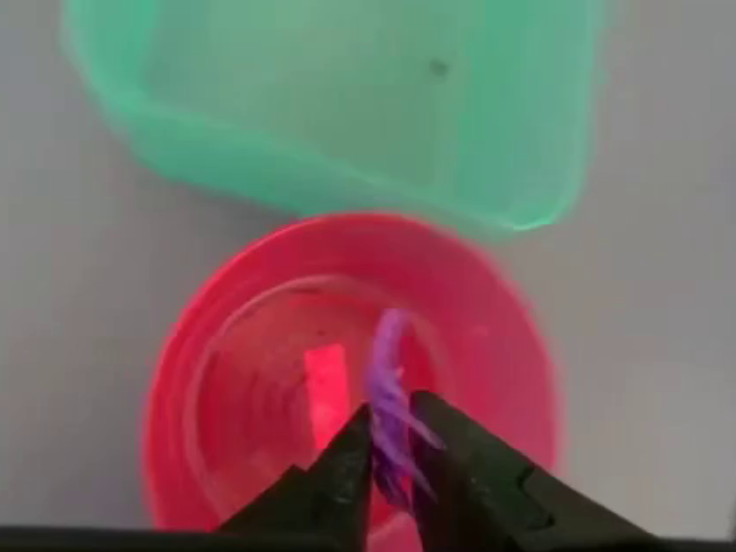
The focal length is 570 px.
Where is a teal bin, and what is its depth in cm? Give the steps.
Position in the image: (319, 106)
Edges: (107, 118), (587, 118)
Size in the image = 587 - 107 = 480 px
Physical size ≈ 16.0 cm
Depth = focal length * physical size / size in the image = 570 * 16.0 / 480 = 19.0 cm
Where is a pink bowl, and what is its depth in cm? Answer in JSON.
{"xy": [256, 393], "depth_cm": 18.3}
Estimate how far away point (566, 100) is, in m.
0.20
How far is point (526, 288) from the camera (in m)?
0.23
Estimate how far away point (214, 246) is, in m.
0.19
